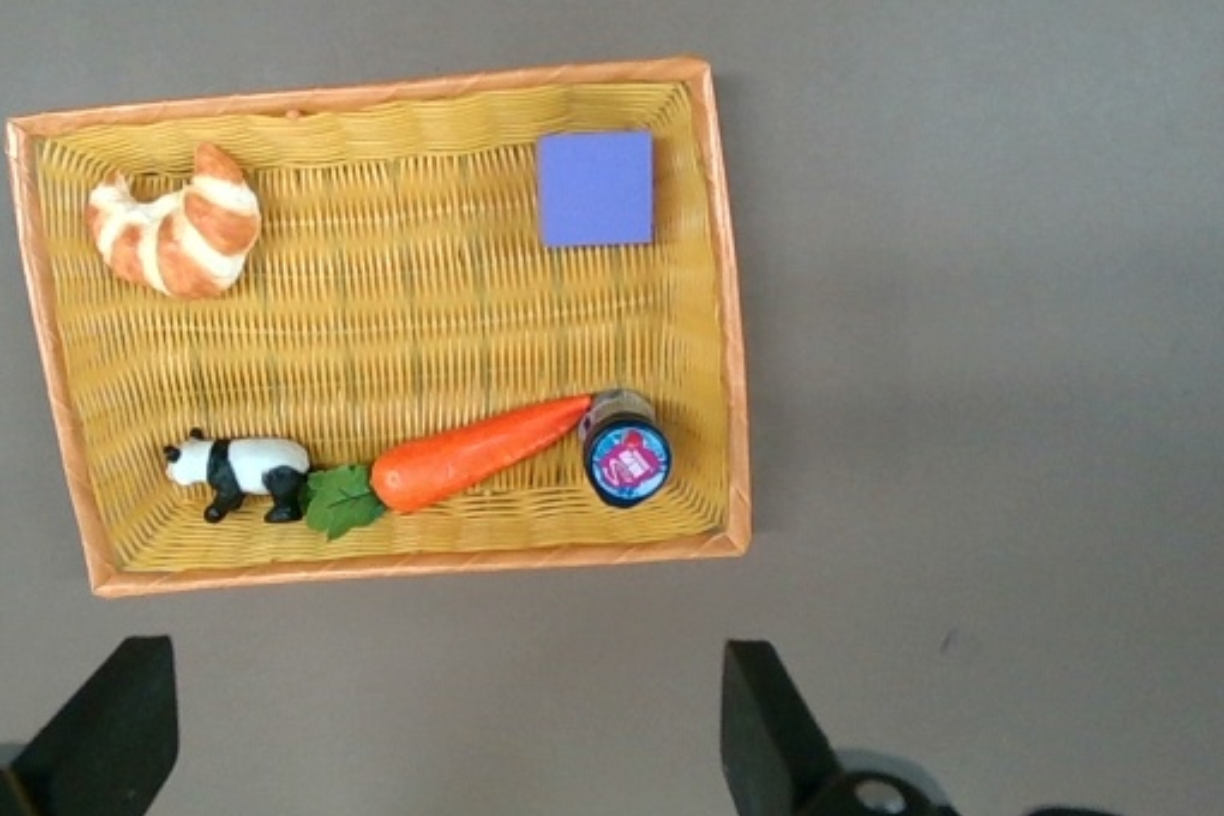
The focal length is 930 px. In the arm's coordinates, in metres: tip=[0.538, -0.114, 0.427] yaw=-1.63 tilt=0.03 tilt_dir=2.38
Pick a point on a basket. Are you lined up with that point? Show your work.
Basket: at (399, 308)
Where the gripper would land: (506, 366)
Offset right in the image: about -0.065 m
Offset up in the image: about 0.037 m
Image right, in the arm's axes = (cos(yaw), sin(yaw)) = (cos(-1.63), sin(-1.63)) = (-0.059, -0.998)
Image up, in the arm's axes = (-sin(yaw), cos(yaw)) = (0.998, -0.059)
Move = offset right * image right + offset up * image up = -0.065 * (-0.059, -0.998) + 0.037 * (0.998, -0.059) = (0.041, 0.063) m
Target = tip + move = (0.538, -0.114) + (0.041, 0.063) = (0.579, -0.051) m
Length of the move = sqrt(0.041^2 + 0.063^2) = 0.075 m
Lined up (within 0.02 m)? 0.075 >= 0.02, so no
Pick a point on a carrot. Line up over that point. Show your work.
Carrot: at (421, 471)
Where the gripper would land: (506, 366)
Offset right in the image: about -0.052 m
Offset up in the image: about -0.058 m
Image right, in the arm's axes = (cos(yaw), sin(yaw)) = (cos(-1.63), sin(-1.63)) = (-0.059, -0.998)
Image up, in the arm's axes = (-sin(yaw), cos(yaw)) = (0.998, -0.059)
Move = offset right * image right + offset up * image up = -0.052 * (-0.059, -0.998) + (-0.058) * (0.998, -0.059) = (-0.055, 0.055) m
Target = tip + move = (0.538, -0.114) + (-0.055, 0.055) = (0.483, -0.059) m
Length of the move = sqrt((-0.055)^2 + 0.055^2) = 0.078 m
Lined up to begin with (within 0.02 m)? 0.078 >= 0.02, so no
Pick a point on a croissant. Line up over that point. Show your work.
Croissant: at (181, 243)
Where the gripper would land: (506, 366)
Offset right in the image: about -0.183 m
Offset up in the image: about 0.080 m
Image right, in the arm's axes = (cos(yaw), sin(yaw)) = (cos(-1.63), sin(-1.63)) = (-0.059, -0.998)
Image up, in the arm's axes = (-sin(yaw), cos(yaw)) = (0.998, -0.059)
Move = offset right * image right + offset up * image up = -0.183 * (-0.059, -0.998) + 0.080 * (0.998, -0.059) = (0.091, 0.178) m
Target = tip + move = (0.538, -0.114) + (0.091, 0.178) = (0.629, 0.064) m
Length of the move = sqrt(0.091^2 + 0.178^2) = 0.200 m
Lined up to begin with (within 0.02 m)? 0.200 >= 0.02, so no
